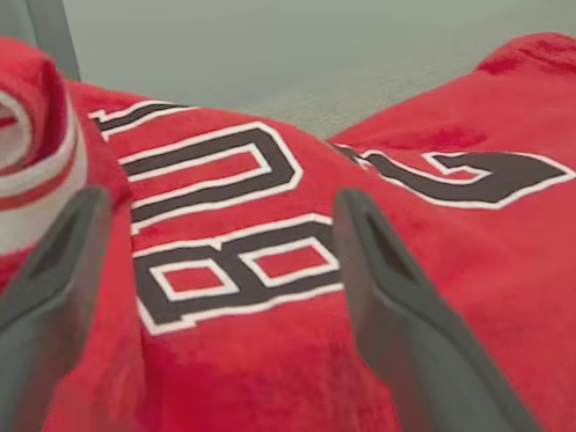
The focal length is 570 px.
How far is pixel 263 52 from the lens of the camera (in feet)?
2.169

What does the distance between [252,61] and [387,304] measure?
610 millimetres

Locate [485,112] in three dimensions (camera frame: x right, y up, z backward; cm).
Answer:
(9.3, 5.0, -28.5)

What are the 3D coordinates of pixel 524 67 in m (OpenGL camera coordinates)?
(0.126, 0.080, -0.320)

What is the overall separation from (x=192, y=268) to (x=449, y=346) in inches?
3.50

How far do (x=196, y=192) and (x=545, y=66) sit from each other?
9.13 inches

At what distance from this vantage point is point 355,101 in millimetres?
337

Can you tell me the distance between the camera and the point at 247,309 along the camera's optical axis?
0.147 metres

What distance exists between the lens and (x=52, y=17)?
49.0cm

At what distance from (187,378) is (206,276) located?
0.028m

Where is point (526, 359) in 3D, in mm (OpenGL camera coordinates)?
(54, -33, -142)

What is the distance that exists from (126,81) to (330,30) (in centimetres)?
26.8

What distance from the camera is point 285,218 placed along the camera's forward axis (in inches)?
6.41

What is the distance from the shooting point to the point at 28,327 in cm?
7.2

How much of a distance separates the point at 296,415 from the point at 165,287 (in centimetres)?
4.5

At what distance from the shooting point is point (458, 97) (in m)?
0.303

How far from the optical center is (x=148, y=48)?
22.46 inches

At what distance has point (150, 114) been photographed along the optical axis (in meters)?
0.182
